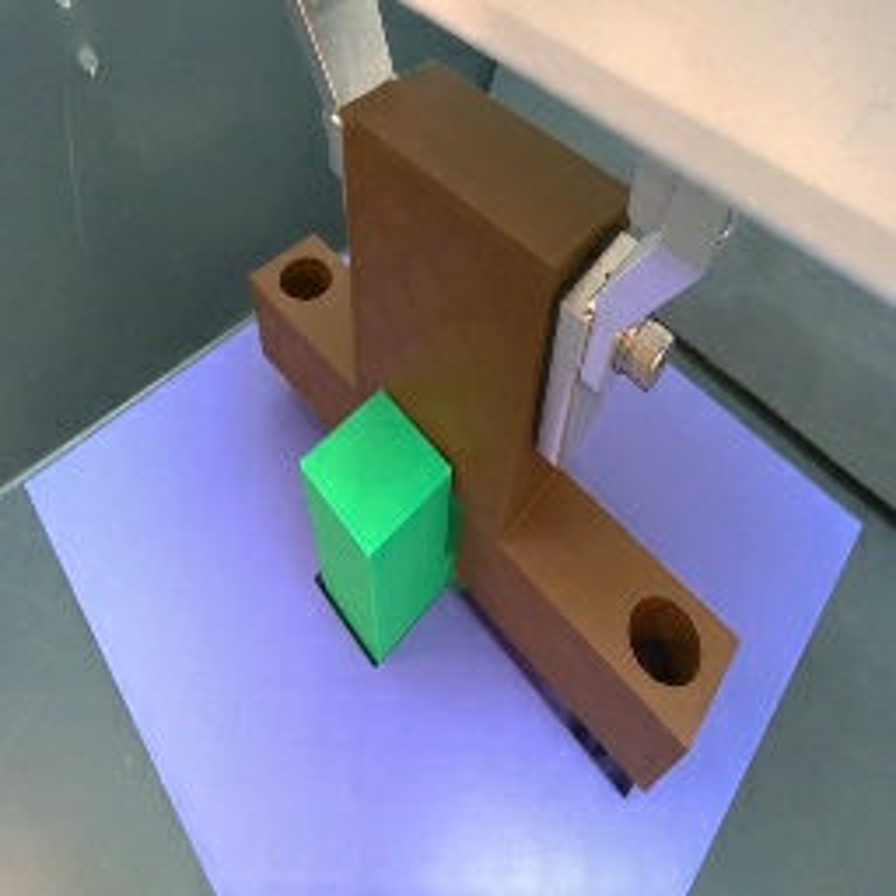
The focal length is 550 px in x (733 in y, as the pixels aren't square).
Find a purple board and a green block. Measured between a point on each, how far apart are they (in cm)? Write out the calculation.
Purple board: at (292, 764), depth ≈ 16.2 cm
Green block: at (379, 491), depth ≈ 14.6 cm
Difference in the image plane ≈ 6.8 cm
Depth difference = 16.2 − 14.6 = 1.6 cm
Distance = √(difference in the image plane² + depth difference²) = √(6.8² + 1.6²) = 7.0 cm
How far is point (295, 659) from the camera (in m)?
0.177
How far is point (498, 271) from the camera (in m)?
0.107
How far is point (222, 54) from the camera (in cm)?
27.3
